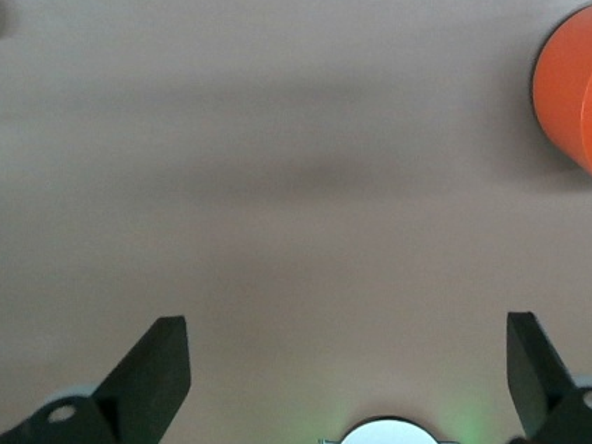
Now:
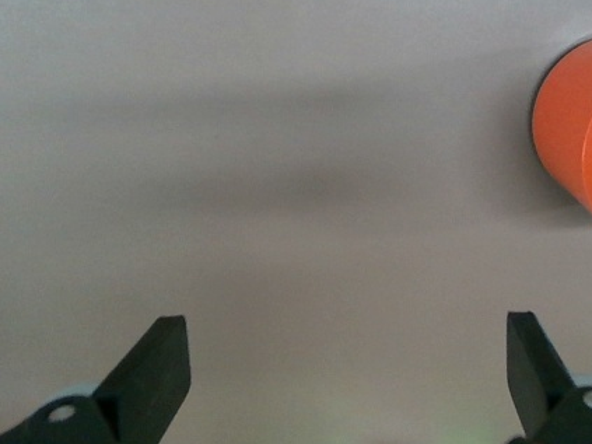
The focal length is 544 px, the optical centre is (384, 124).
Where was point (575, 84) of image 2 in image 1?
[576, 46]
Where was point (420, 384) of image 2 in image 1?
[420, 345]
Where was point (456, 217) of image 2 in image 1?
[457, 182]
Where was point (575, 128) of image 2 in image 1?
[575, 87]
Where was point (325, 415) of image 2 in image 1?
[327, 375]
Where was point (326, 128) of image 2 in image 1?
[330, 92]
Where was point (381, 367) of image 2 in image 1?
[382, 329]
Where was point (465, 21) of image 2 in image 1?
out of view
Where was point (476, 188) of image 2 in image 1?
[477, 152]
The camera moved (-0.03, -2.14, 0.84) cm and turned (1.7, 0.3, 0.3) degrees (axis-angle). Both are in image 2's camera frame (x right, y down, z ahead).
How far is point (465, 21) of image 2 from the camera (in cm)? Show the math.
In image 1: out of view, so can't triangulate
Depth by eye ≈ 56.8 cm
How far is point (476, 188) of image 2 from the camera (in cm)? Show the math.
In image 1: (477, 152)
Lens distortion: small
With the camera's turn undone = (477, 152) rotated by (-1.7, -0.3, -0.3) degrees = (474, 168)
Parallax in y = 168 − 188 = -20 px
Pixels from centre = 168 − 124 = 44 px
Depth = (focal length × move down − pixels from centre × move ahead) / parallax = (544 × (-2.14) − 44 × 0.84) / (-20) = (-1164.16 − 36.96) / (-20) = -1201.12 / (-20) = 60.1 cm
